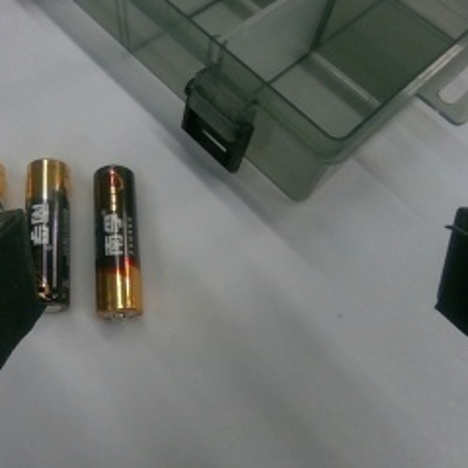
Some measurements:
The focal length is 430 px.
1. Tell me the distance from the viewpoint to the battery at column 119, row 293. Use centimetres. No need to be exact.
12 centimetres
